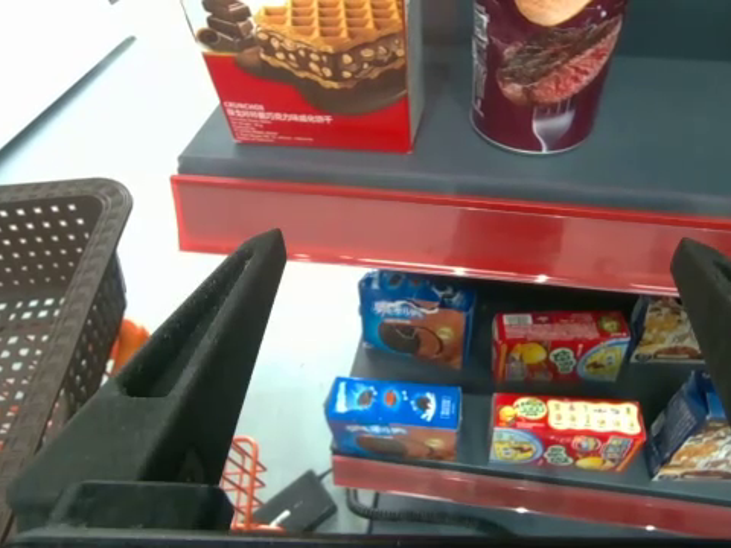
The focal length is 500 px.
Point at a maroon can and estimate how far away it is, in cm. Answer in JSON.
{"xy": [545, 40], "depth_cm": 20.5}
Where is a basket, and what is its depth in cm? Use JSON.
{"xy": [37, 282], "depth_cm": 35.2}
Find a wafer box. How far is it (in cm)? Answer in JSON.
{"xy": [311, 60], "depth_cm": 21.4}
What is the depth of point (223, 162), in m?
0.242
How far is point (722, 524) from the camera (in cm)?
50.5
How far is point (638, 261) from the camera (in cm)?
22.8
